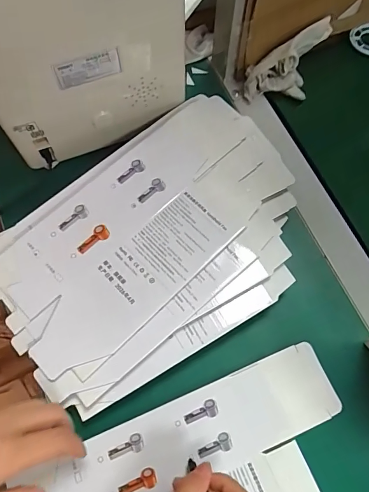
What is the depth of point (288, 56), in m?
0.437
